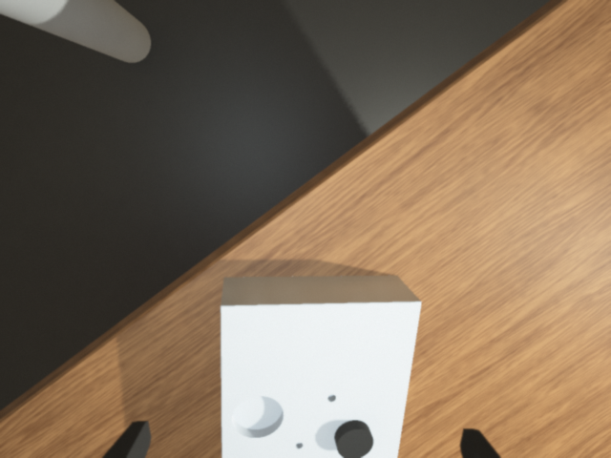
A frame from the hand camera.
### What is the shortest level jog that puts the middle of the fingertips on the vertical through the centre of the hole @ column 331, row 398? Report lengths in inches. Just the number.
6

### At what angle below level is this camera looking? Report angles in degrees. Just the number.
71

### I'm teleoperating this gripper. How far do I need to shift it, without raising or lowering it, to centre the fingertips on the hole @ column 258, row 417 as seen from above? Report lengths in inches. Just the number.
6

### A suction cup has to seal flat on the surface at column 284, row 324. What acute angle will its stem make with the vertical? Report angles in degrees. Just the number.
0

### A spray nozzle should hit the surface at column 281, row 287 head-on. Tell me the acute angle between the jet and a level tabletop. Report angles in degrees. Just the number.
0

